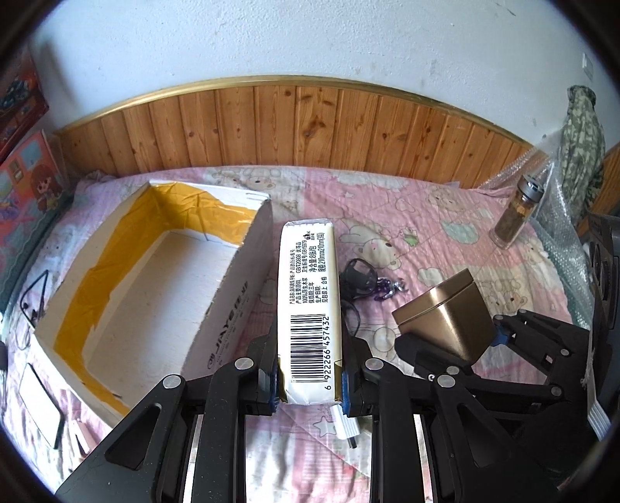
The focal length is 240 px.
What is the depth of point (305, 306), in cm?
8.8
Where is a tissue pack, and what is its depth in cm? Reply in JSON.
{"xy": [308, 310], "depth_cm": 8.7}
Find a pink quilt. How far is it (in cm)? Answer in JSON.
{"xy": [446, 217], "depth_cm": 48.6}
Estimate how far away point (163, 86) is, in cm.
37.7
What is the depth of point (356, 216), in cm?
45.9
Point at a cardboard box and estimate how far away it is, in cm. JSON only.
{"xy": [155, 286], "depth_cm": 32.4}
